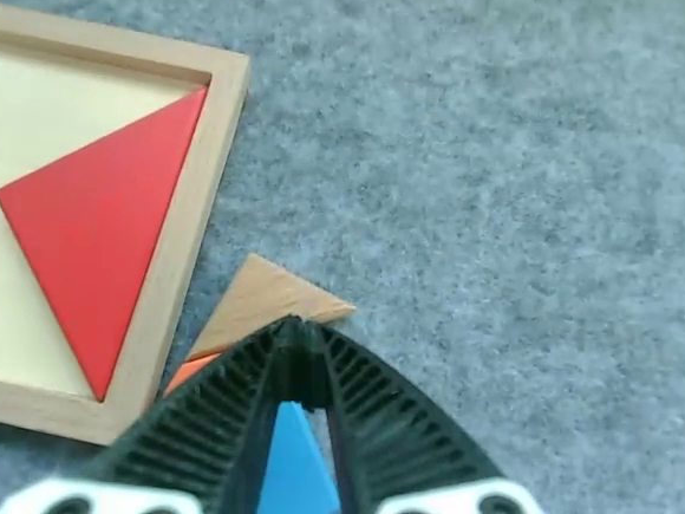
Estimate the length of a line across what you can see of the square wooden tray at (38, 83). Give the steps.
True size ≈ 12.1 cm
Edges: (18, 425), (99, 25)
Size in pixels = √((99 - 18)² + (425 - 25)²) = 408 px
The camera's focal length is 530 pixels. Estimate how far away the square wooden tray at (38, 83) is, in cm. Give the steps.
Distance = focal length × true size / size in pixels = 530 × 12.1 / 408 = 15.7 cm
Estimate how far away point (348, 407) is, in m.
0.094
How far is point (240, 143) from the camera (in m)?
0.170
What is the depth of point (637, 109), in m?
0.182
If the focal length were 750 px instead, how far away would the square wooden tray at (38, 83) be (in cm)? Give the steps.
Distance = focal length × true size / size in pixels = 750 × 12.1 / 408 = 22.2 cm
